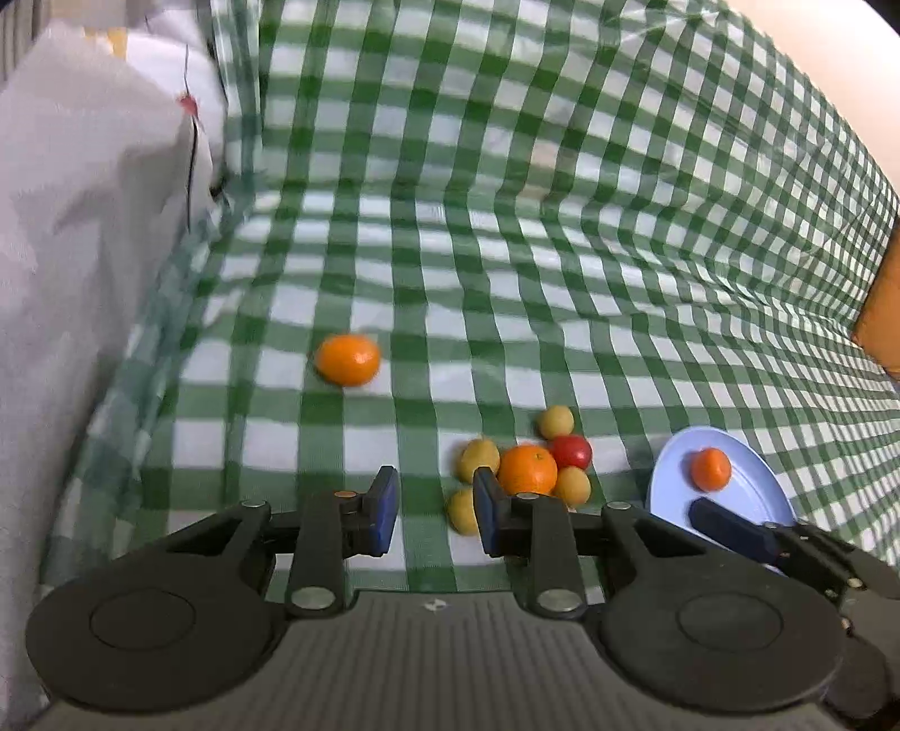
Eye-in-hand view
If you covered the half of the photo that doesn't show the part of the blue plate near (751, 493), which half would stay visible, left or right? Answer: Right
If the small yellow fruit near (557, 422) and the orange near (345, 359) were packed in a box in reverse order from how the photo shows them, which side would the small yellow fruit near (557, 422) be on, left or right? Answer: Left
With the photo rotated by two full turns, is the orange near (345, 359) to the right or left of the small yellow fruit near (557, 422)? Answer: Left
Want the blue plate near (751, 493) closer to the image centre? Push it from which side, left or right? Answer: Right
